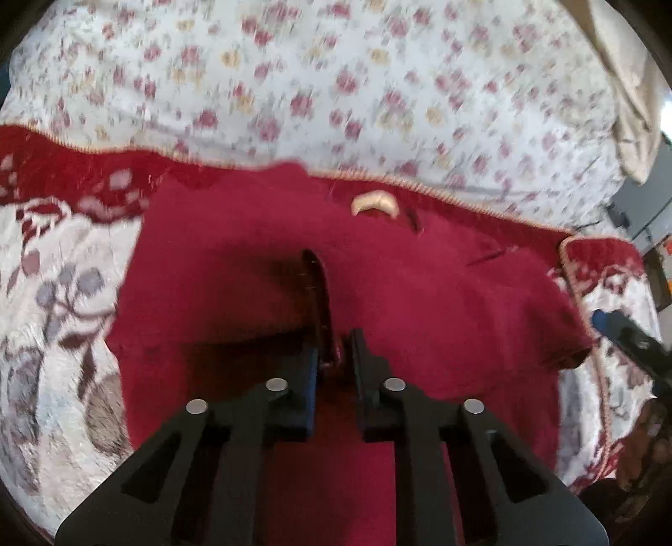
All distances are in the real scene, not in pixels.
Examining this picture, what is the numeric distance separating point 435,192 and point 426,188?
1.7 cm

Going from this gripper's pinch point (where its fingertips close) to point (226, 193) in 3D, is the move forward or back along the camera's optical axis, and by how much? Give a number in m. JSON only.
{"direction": "forward", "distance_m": 0.052}

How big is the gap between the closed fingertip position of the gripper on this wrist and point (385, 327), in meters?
0.029

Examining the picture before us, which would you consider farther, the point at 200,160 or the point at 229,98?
the point at 200,160

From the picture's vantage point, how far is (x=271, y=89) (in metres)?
0.230

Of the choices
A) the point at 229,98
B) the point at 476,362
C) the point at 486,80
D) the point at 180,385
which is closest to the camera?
the point at 180,385

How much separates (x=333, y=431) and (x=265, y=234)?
0.118 m

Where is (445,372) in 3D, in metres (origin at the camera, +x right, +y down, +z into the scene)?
(0.063, 0.054, 0.128)

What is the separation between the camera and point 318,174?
296mm

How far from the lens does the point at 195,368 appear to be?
0.364 ft

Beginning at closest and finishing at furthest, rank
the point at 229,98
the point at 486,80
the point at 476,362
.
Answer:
the point at 476,362 → the point at 229,98 → the point at 486,80

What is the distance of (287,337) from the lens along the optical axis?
0.127m

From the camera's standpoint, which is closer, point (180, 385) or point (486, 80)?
point (180, 385)

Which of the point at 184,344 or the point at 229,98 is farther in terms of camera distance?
the point at 229,98

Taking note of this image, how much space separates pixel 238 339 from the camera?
12.2 cm

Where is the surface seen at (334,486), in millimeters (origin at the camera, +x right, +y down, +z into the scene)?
(1, 96, 89)

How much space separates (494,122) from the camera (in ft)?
0.928

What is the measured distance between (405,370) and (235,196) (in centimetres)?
16.6

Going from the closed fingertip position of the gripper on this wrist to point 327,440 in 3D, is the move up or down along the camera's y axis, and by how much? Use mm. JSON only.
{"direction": "down", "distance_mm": 40}

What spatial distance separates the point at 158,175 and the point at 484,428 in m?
0.330

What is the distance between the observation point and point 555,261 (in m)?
0.351

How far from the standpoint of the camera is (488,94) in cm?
26.7

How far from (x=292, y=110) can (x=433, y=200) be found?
0.701 ft

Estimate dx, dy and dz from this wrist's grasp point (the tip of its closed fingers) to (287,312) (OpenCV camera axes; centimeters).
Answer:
(-2.3, -1.6, 0.0)

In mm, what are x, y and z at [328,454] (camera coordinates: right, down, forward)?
(-2, 81, 97)

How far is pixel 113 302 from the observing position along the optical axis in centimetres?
13.0

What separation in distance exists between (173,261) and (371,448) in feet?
0.499
